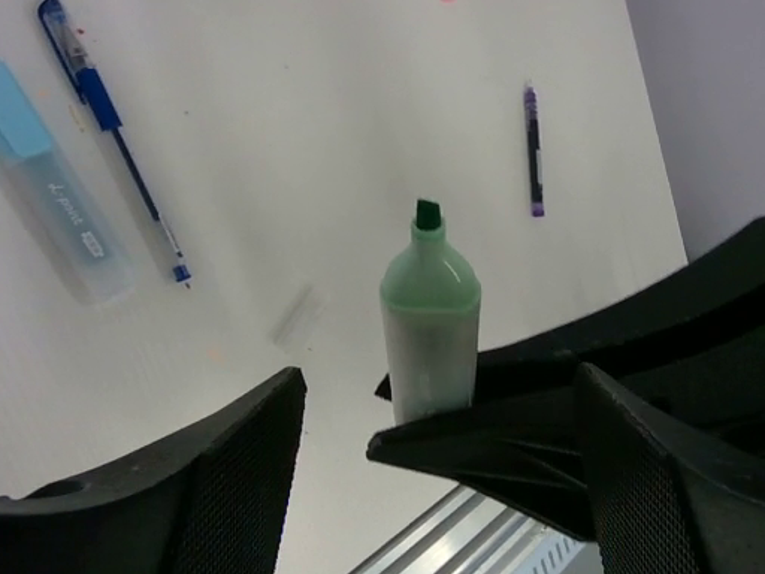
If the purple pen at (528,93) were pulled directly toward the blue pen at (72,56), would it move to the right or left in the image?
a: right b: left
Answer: b
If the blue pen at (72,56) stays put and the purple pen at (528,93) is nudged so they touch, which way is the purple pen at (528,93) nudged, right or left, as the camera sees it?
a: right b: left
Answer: b
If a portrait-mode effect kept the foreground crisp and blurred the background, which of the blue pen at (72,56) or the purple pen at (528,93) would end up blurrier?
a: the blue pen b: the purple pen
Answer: b
